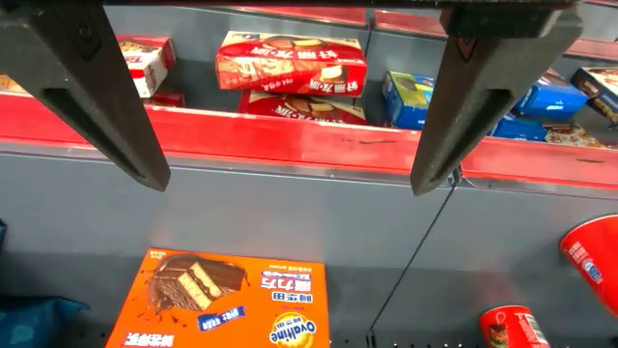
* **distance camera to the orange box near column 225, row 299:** 27.7 centimetres
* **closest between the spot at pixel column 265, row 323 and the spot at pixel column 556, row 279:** the spot at pixel column 265, row 323
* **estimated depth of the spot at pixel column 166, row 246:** 30.0 centimetres
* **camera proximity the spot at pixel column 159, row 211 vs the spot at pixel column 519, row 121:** the spot at pixel column 159, row 211
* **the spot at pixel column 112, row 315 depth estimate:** 38.6 centimetres
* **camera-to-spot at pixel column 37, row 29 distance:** 6.4 centimetres
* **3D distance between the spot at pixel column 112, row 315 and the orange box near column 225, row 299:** 20.9 centimetres
